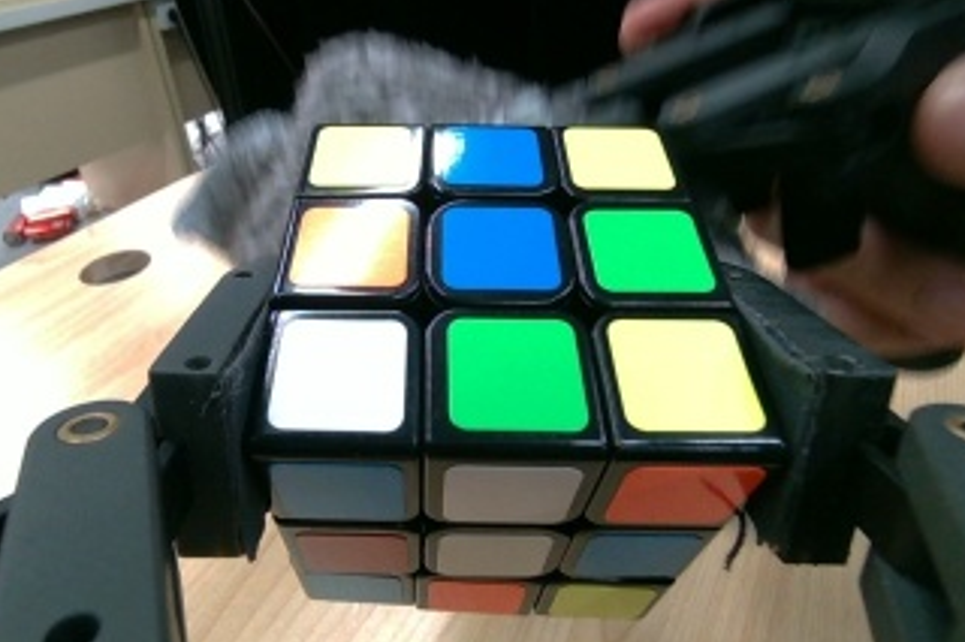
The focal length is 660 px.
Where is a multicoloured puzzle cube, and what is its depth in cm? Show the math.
Pixel: (514, 435)
Endpoints: (268, 365), (759, 374)
Apparent size = √((759 - 268)² + (374 - 365)²) = 491 px
Real size ≈ 6.1 cm
Depth = focal length × real size / apparent size = 660 × 6.1 / 491 = 8.2 cm
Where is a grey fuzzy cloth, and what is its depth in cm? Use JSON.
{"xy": [381, 79], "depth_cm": 14.4}
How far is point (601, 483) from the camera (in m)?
0.08
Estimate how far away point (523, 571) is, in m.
0.10
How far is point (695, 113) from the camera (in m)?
0.12
